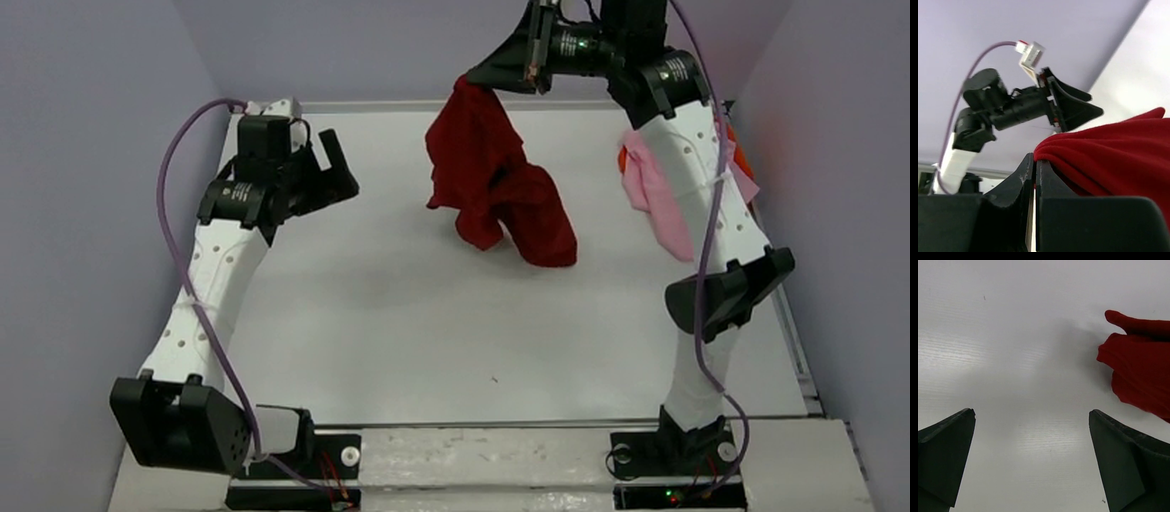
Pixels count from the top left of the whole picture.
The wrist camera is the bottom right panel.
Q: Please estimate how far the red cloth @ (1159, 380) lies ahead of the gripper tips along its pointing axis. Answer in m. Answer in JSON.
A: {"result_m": 0.074}
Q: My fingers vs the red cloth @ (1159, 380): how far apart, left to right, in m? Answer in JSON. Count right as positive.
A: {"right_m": 0.145}
